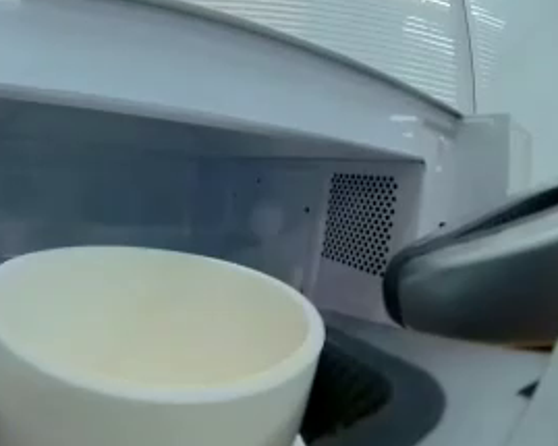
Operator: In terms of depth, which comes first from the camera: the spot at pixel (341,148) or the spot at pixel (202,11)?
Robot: Closer: the spot at pixel (202,11)
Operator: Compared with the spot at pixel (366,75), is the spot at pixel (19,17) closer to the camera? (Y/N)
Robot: Y
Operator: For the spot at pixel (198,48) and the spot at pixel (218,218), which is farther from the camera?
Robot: I'd go with the spot at pixel (218,218).
